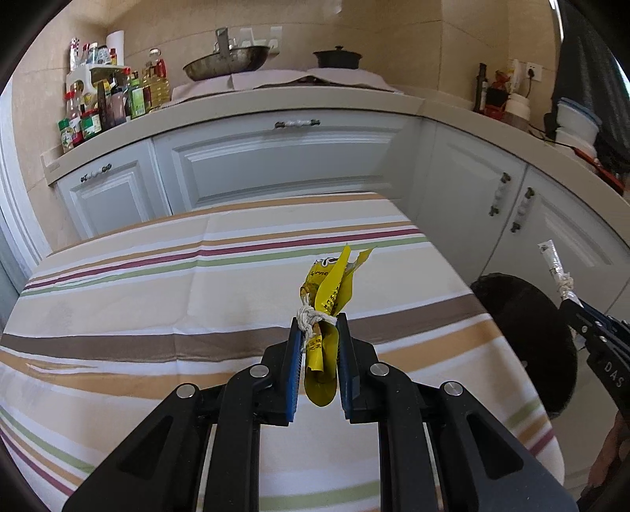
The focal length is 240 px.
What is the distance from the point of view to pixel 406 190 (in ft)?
2.668

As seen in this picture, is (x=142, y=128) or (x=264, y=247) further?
(x=142, y=128)

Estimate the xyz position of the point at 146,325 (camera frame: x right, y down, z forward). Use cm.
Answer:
(-17.1, 6.0, 19.0)

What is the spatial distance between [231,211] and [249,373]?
322 millimetres

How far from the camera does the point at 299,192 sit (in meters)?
0.711

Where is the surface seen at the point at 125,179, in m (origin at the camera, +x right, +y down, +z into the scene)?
(-0.536, -0.237, 0.481)

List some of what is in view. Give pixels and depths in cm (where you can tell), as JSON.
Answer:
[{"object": "striped tablecloth", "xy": [158, 299], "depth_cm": 21.6}, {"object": "bin", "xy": [527, 331]}, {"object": "counter", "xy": [275, 103], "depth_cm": 49.9}, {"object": "crumpled yellow wrapper", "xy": [329, 292], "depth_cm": 11.9}]

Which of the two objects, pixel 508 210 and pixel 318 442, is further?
pixel 508 210

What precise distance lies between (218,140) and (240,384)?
632 millimetres

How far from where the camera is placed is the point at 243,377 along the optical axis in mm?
72

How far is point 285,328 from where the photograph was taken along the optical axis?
0.654 ft

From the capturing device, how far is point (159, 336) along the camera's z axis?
0.183 metres

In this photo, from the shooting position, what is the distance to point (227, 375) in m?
0.164

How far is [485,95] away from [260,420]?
1.118m

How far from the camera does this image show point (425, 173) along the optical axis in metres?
0.710

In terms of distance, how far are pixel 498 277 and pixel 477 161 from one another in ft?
1.149

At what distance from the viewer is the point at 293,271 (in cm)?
25.2

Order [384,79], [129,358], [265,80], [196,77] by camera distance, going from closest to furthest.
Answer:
[129,358] → [265,80] → [196,77] → [384,79]
